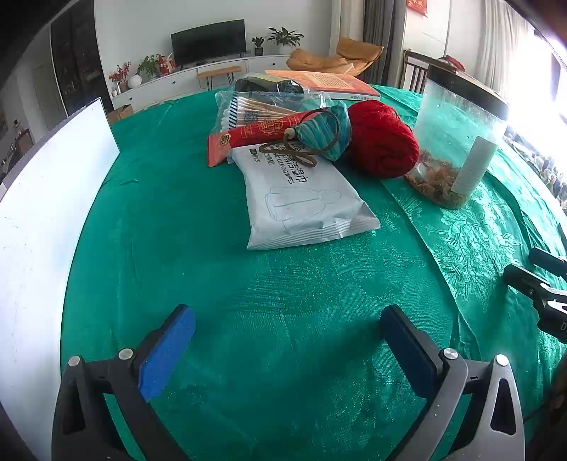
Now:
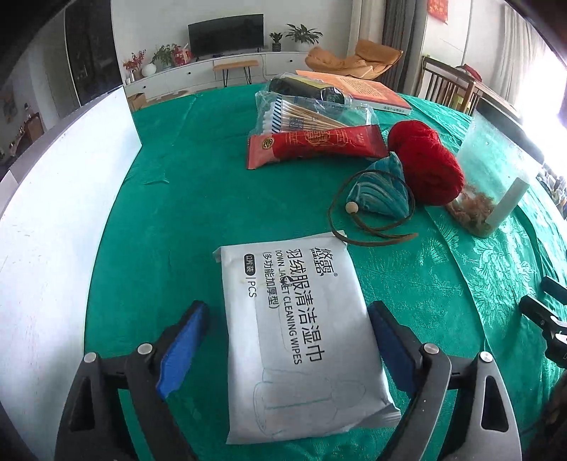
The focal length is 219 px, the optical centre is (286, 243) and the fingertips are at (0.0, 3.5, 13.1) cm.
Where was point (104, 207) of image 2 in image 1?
[82, 209]
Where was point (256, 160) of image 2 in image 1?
[215, 157]
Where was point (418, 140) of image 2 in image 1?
[369, 115]
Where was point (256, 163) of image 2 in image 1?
[216, 160]
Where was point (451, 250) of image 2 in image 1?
[411, 221]
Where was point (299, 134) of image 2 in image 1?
[253, 126]
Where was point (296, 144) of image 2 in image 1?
[251, 136]
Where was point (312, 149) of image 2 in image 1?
[266, 139]
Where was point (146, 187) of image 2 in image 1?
[119, 188]
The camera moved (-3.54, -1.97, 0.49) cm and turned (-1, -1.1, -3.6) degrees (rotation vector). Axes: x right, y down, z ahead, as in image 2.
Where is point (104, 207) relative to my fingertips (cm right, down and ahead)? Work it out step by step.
Match in image 1: (82, 209)
Lens distortion: too large to triangulate
Estimated depth ≈ 15.6 cm
Right of the camera ≈ -17.8 cm
Down from the camera ≈ -3.5 cm
Offset = (right, down, depth) − fingertips = (-17.8, -3.5, 15.6) − (0.0, 3.5, 13.1) = (-17.8, -7.0, 2.5) cm
Between the fingers? no
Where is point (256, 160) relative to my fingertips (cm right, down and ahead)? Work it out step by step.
Match in image 1: (215, 157)
Lens distortion: too large to triangulate
Estimated depth ≈ 19.0 cm
Right of the camera ≈ -2.8 cm
Down from the camera ≈ -7.7 cm
Offset = (right, down, depth) − fingertips = (-2.8, -7.7, 19.0) − (0.0, 3.5, 13.1) = (-2.8, -11.2, 5.9) cm
Between the fingers? no
